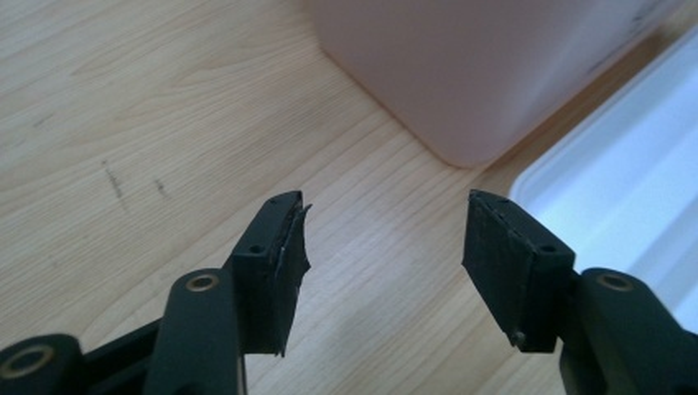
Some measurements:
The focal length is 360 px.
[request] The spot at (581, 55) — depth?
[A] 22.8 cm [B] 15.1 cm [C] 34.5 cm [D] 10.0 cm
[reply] [B]
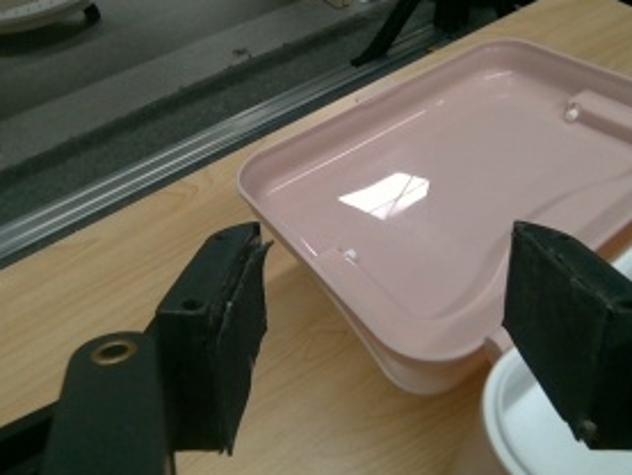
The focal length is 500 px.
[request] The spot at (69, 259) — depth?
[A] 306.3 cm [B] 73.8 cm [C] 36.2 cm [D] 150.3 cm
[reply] [C]
